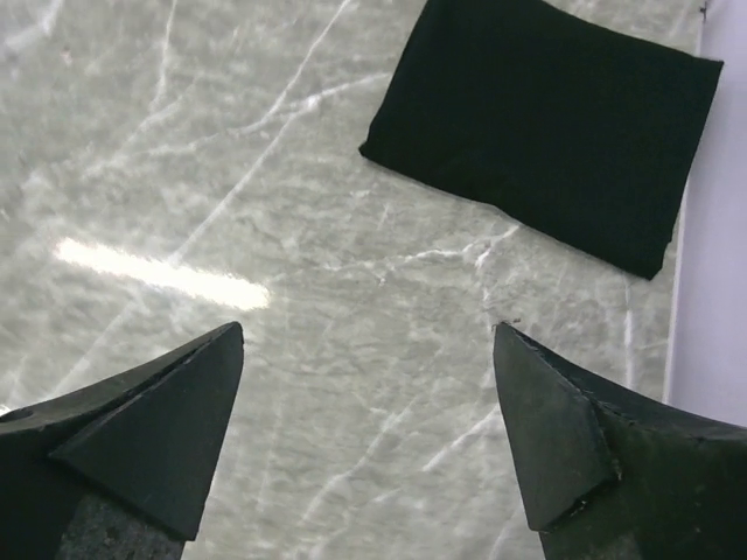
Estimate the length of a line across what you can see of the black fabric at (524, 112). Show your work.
Real size ≈ 28.2 cm
Edge pixels: (399, 67), (687, 171)
Apparent size = √((687 − 399)² + (171 − 67)²) = 306 px
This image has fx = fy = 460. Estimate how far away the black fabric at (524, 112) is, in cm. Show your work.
Distance = focal length × real size / apparent size = 460 × 28.2 / 306 = 42.4 cm
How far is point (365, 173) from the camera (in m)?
0.421
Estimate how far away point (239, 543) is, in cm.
34.5
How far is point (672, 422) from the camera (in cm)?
7.1
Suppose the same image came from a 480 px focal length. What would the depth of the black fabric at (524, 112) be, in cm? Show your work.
Distance = focal length × real size / apparent size = 480 × 28.2 / 306 = 44.2 cm
